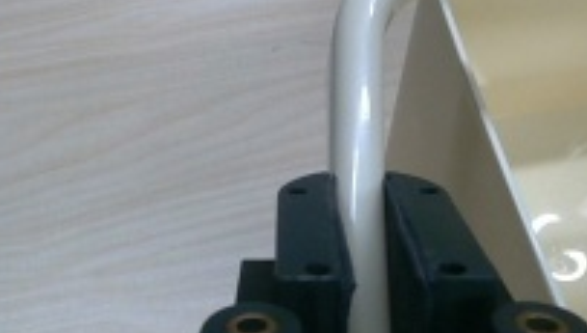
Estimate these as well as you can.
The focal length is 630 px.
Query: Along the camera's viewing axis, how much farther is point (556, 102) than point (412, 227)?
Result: 0.220 m
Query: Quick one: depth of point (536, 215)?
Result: 0.291 m
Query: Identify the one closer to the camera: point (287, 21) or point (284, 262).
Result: Point (284, 262)
